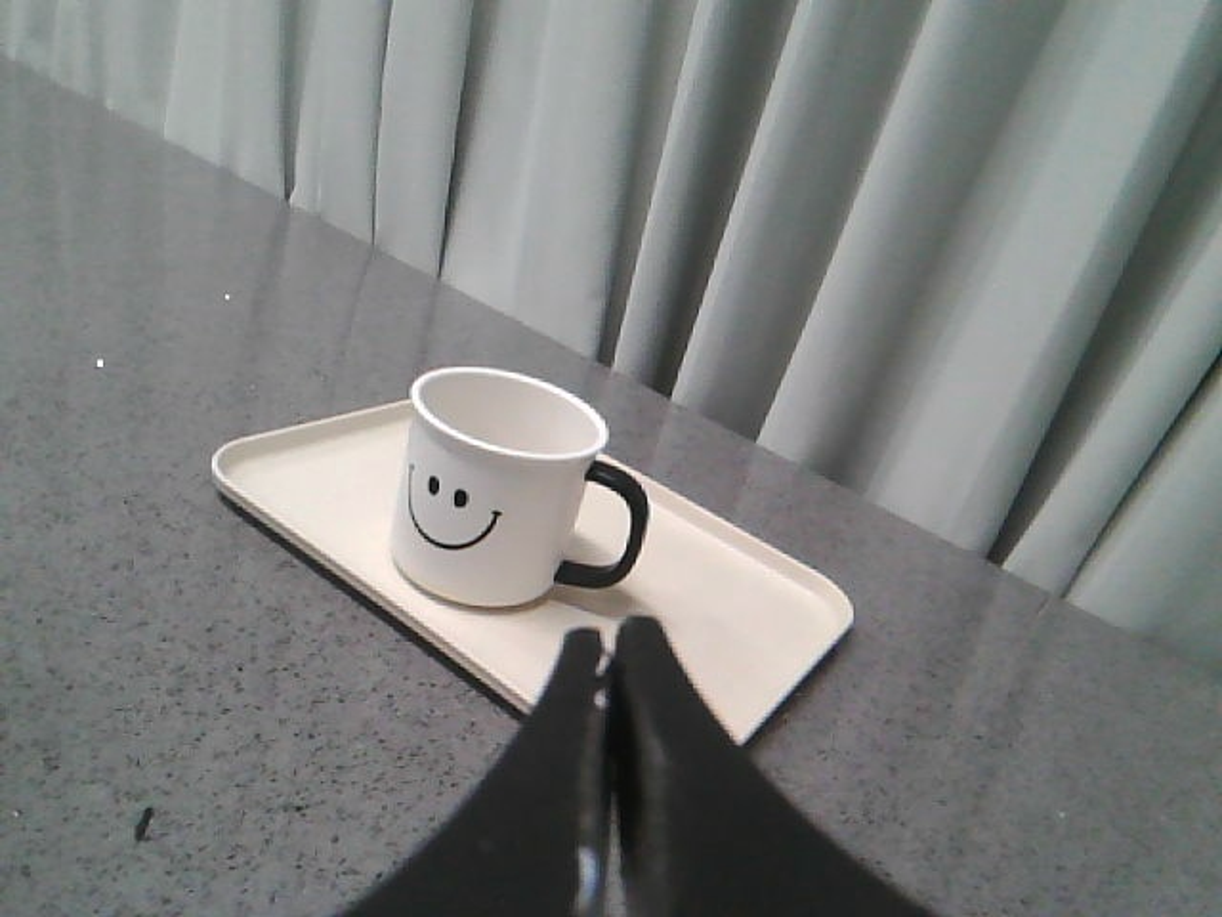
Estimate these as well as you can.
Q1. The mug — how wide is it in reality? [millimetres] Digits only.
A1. 114

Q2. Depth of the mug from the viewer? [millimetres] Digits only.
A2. 415

